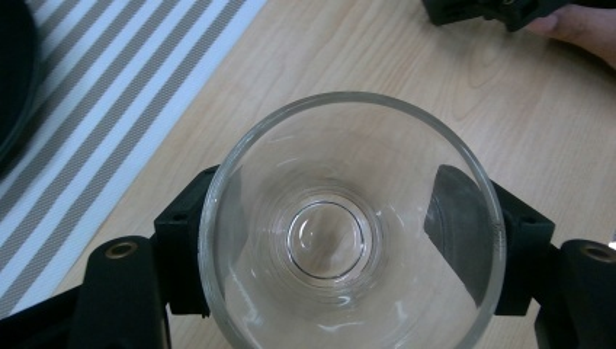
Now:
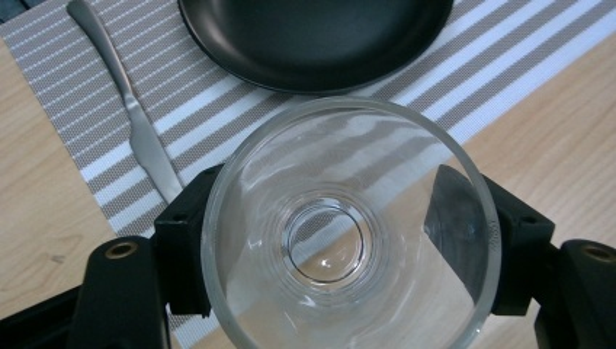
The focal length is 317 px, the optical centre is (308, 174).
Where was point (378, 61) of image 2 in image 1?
out of view
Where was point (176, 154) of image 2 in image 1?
out of view
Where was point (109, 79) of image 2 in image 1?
out of view
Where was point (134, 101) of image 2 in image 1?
out of view
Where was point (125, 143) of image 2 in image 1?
out of view
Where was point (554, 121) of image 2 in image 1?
[200, 151]
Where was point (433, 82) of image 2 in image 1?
[68, 157]
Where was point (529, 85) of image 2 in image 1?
[168, 122]
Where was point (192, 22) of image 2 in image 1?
out of view
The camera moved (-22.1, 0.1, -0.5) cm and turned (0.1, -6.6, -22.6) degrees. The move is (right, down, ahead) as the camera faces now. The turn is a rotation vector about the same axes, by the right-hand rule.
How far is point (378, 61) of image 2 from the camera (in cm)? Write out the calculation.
In image 1: out of view, so can't triangulate
Depth by eye ≈ 22.4 cm
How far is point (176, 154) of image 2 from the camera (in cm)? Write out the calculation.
In image 1: out of view, so can't triangulate
Depth by eye ≈ 23.2 cm
